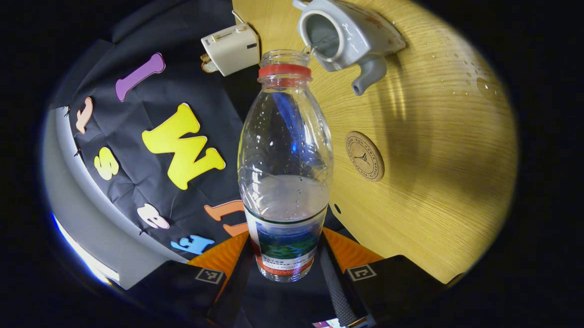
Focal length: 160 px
**Question:** Work out how far pixel 190,198 is from pixel 189,140. Use centimetres. Round it. Reply in plain English.
**Answer:** The straight-line distance between pixel 190,198 and pixel 189,140 is 30 cm.

**Question:** How far does pixel 188,252 sit from pixel 231,127 in centimetres? Round it. Reply in plain English.
**Answer:** The segment joining pixel 231,127 and pixel 188,252 has a length of 99 cm.

**Question:** Based on this photo, what's the distance between pixel 263,155 and pixel 374,260 in centimetres? Round it. Reply in plain English.
**Answer:** The segment joining pixel 263,155 and pixel 374,260 has a length of 10 cm.

**Question:** Is pixel 263,155 less than 4 cm from the camera?
**Answer:** No.

**Question:** What's the distance to pixel 188,252 from the camera position in centimetres? Round it. Reply in plain English.
**Answer:** From the look of it, pixel 188,252 is 74 cm from the camera.

**Question:** Is the distance from the camera to pixel 189,140 smaller than the distance from the camera to pixel 214,221?
**Answer:** Yes.

